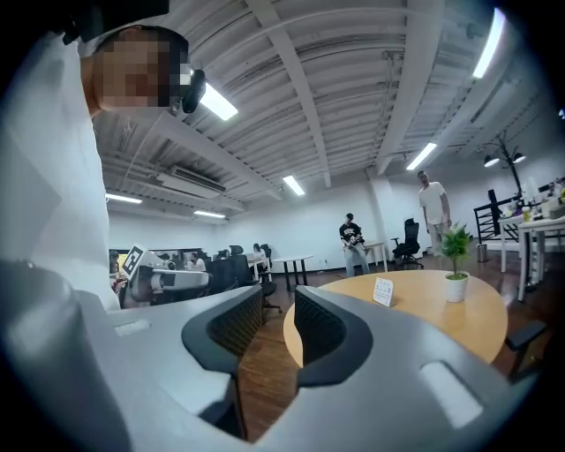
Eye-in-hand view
(1) Order pixel 342,144 and pixel 247,237 by distance to the camera: which is closest? Tell me briefly.
Solution: Pixel 342,144, I think.
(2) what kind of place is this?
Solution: An open-plan office or workspace
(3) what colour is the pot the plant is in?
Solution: The plant pot is white.
(4) Need depth of pixel 340,171 from the camera. Tell me briefly.
Solution: About 3.99 meters.
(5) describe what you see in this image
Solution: A fisheye wrist view past two dark gripper fingers shows a round wooden table with a potted plant and a small white card on it, a person in white close by on the left, and other people, desks and chairs further back in the room.
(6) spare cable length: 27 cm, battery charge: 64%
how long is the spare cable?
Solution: 27 cm
(7) Is pixel 298,130 located more distant from the camera compared to the card stand seen at 382,290?
Solution: Yes.
(8) Distance between the card stand seen at 382,290 and pixel 298,130 please
Answer in a sentence.
Solution: They're about 2.63 meters apart.
